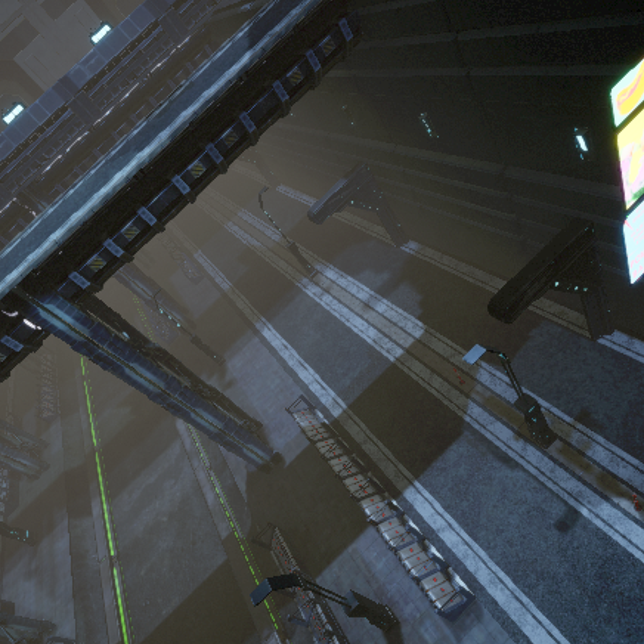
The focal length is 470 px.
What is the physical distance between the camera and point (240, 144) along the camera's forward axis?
1545 cm

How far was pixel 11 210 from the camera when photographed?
25.7 meters

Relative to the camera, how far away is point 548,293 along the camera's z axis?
18.1m

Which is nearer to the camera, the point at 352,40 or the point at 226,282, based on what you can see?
the point at 352,40

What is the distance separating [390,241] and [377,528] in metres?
16.3

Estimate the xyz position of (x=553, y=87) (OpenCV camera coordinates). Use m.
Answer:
(5.25, -5.21, 11.08)

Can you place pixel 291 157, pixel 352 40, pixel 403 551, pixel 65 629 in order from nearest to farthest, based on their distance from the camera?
pixel 403 551 < pixel 352 40 < pixel 65 629 < pixel 291 157

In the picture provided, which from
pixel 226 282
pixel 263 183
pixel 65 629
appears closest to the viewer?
pixel 65 629

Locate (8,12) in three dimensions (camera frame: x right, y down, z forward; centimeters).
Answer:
(-2523, -2461, 4302)

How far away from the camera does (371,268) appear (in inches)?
1025

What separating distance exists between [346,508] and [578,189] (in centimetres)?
1286

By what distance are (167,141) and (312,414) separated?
1220 cm

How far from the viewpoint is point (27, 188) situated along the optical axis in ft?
85.0

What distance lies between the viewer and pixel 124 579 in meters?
22.8

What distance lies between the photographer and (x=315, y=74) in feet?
49.7

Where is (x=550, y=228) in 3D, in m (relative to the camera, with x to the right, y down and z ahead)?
(7.22, -2.88, 14.95)

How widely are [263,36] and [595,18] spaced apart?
898cm

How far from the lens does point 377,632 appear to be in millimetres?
13579

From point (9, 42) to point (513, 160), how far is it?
46.6 meters

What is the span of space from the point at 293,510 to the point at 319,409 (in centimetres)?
468

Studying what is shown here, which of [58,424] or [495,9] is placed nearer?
[495,9]

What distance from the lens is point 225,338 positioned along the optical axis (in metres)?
29.8
